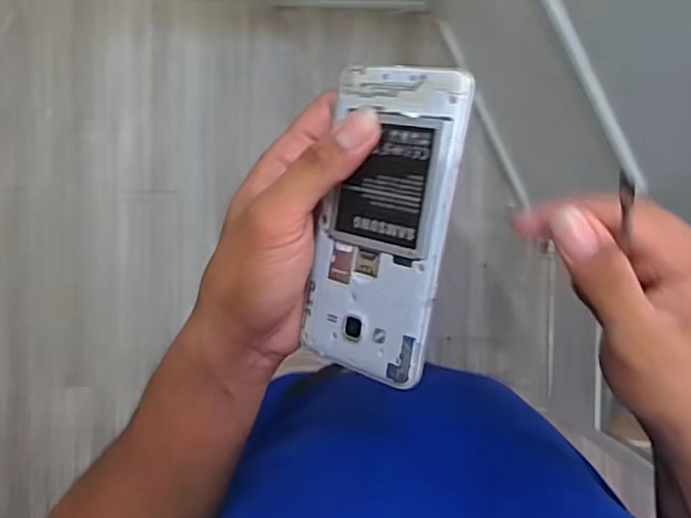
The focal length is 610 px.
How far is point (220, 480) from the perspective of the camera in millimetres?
357

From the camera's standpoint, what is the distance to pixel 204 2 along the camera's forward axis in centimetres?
137.8

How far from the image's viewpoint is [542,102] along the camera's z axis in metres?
1.305

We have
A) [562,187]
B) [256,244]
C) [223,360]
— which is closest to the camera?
[256,244]

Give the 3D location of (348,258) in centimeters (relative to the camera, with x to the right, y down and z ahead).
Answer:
(0.1, 0.0, 29.6)

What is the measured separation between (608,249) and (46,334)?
139.3cm

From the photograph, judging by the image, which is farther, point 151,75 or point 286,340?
point 151,75

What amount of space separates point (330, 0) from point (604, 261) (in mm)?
1266

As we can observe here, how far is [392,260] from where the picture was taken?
27.9cm

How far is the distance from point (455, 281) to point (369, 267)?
118.1 centimetres

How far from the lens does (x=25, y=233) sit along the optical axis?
1392 mm

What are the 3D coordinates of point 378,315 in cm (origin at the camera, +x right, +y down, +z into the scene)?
(1.5, 2.6, 28.4)

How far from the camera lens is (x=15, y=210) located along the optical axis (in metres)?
1.391

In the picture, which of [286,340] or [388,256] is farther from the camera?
[286,340]

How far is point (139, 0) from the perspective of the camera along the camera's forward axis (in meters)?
1.448

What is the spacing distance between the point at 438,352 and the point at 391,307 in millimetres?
1183

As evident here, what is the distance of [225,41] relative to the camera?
1.406 metres

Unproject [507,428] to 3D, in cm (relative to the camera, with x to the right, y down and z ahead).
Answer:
(10.4, 10.9, 39.4)

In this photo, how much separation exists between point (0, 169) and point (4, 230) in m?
0.142

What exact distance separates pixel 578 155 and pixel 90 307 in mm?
1141

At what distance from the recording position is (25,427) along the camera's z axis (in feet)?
4.510

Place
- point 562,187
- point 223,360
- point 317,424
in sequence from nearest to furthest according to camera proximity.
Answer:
point 223,360 → point 317,424 → point 562,187

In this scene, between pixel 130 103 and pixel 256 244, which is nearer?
pixel 256 244
